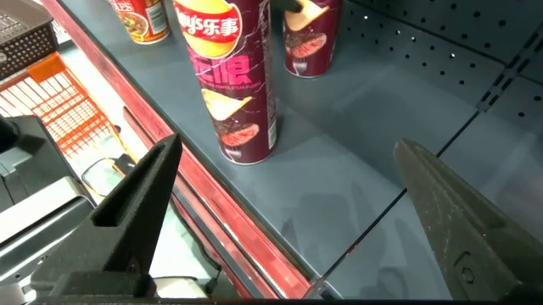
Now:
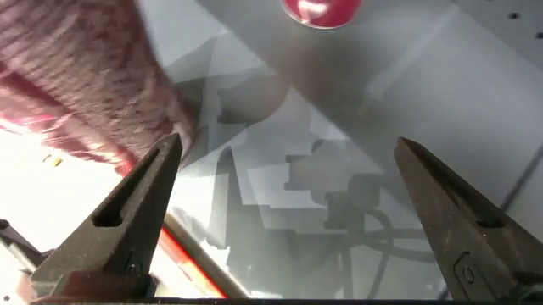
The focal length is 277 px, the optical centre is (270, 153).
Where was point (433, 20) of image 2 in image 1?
[380, 70]
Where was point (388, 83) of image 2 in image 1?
[349, 102]
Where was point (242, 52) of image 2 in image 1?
hidden
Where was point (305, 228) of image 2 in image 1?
[291, 174]
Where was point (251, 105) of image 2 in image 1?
hidden
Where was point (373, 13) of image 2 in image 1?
[341, 68]
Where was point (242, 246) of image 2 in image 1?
[253, 181]
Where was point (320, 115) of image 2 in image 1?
[304, 119]
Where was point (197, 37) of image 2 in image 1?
hidden
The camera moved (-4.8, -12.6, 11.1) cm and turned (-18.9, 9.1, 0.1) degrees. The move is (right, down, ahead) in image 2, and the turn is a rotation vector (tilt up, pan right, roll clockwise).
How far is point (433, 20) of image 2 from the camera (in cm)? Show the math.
Match in image 1: (380, 70)
Lens distortion: small
With the camera's turn undone = (380, 70) rotated by (18.9, -9.1, -0.1) degrees = (345, -37)
Parallax in x = 345 − 433 = -88 px
Pixels from centre = 345 − 270 = 75 px
Depth = (focal length × move right − pixels from centre × move ahead) / parallax = (277 × (-4.8) − 75 × 11.1) / (-88) = (-1329.6 − 832.5) / (-88) = -2162.1 / (-88) = 24.6 cm
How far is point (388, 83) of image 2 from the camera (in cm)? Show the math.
Match in image 1: (349, 102)
Lens distortion: small
With the camera's turn undone = (349, 102) rotated by (18.9, -9.1, -0.1) degrees = (309, 1)
Parallax in y = 1 − 83 = -82 px
Pixels from centre = 1 − 153 = -152 px
Depth = (focal length × move down − pixels from centre × move ahead) / parallax = (277 × (-12.6) − (-152) × 11.1) / (-82) = (-3490.2 − (-1687.2)) / (-82) = -1803 / (-82) = 22.0 cm
